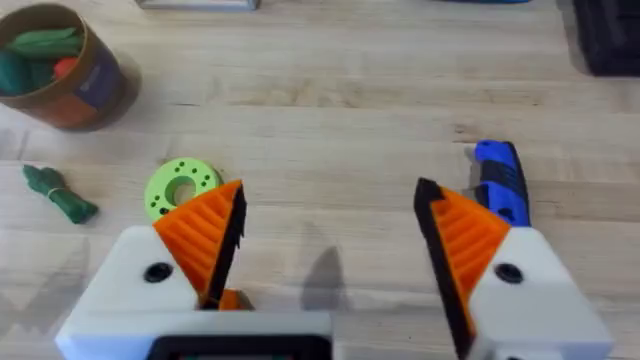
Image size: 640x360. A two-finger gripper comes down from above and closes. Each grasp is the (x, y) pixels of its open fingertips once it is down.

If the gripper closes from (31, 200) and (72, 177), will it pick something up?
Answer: Yes

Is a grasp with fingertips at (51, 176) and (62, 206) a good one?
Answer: No

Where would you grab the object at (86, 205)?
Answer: [[49, 209], [76, 182]]

